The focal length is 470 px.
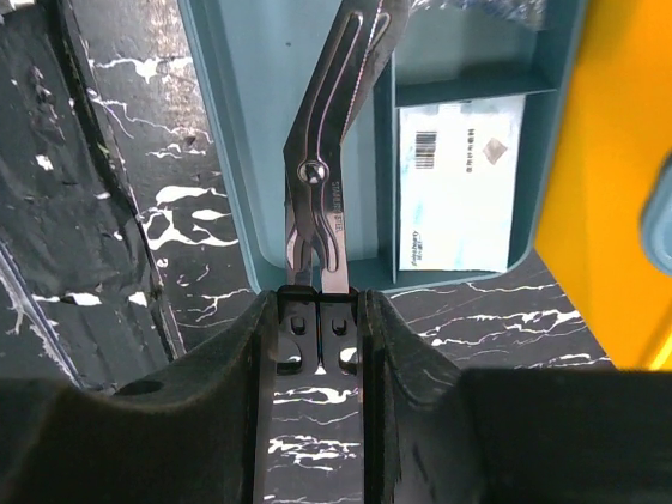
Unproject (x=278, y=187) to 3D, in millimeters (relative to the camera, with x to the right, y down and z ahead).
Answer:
(-30, -34, 246)

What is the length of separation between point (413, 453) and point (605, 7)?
197 millimetres

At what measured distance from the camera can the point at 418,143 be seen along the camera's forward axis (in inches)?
9.15

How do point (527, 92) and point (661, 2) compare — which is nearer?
point (661, 2)

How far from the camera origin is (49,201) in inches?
9.42

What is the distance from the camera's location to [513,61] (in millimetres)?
218

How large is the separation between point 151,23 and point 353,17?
0.132 meters

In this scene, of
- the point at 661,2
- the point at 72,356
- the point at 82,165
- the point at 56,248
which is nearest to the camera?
the point at 661,2

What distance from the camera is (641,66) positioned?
6.43 inches

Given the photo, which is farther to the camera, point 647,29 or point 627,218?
point 627,218

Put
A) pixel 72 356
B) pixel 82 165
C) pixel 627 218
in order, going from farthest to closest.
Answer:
pixel 72 356 → pixel 82 165 → pixel 627 218

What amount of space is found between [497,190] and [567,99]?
0.175ft

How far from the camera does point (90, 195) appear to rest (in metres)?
0.240

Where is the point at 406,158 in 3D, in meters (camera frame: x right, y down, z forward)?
(0.036, -0.047, 0.237)

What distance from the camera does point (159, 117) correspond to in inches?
8.59

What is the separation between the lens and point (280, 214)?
10.14 inches

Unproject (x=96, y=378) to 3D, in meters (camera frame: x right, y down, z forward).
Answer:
(-0.165, 0.087, 0.327)

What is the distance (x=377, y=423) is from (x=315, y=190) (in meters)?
0.058

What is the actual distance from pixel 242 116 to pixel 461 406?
0.203m

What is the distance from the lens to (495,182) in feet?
0.782

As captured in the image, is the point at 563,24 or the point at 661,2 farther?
the point at 563,24

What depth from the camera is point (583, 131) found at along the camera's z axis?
0.658ft
